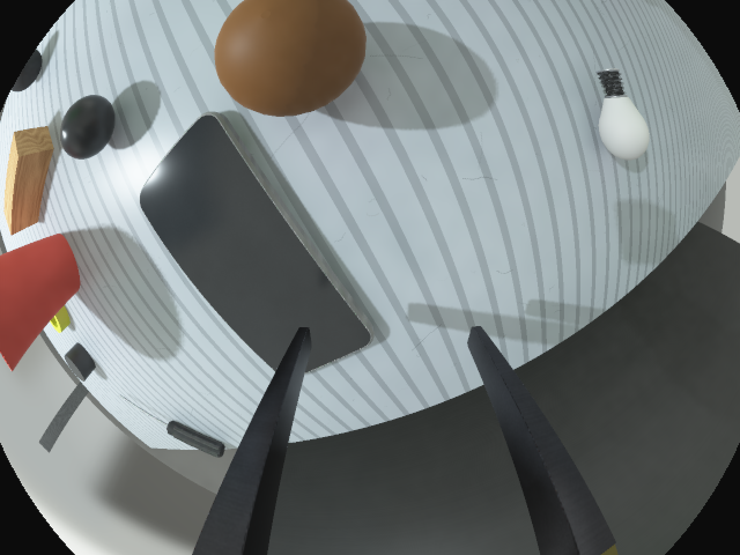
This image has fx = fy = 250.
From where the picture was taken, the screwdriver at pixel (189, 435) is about 0.195 m away.
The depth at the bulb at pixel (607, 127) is 0.076 m.
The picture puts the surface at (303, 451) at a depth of 0.564 m.
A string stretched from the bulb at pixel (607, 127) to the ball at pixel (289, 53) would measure 0.157 m.
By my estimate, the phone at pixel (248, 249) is 0.111 m from the camera.
